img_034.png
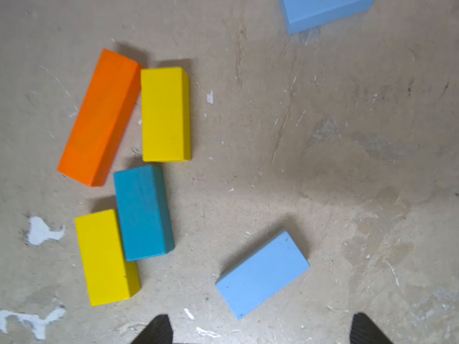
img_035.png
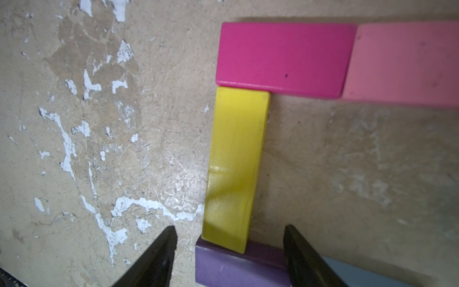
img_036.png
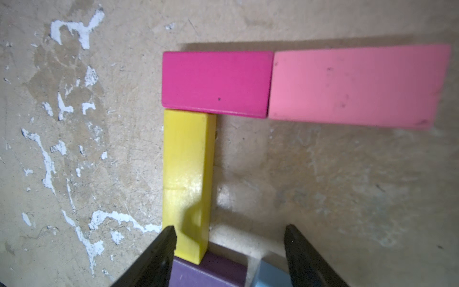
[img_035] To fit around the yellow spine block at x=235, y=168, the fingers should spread 0.03 meters.
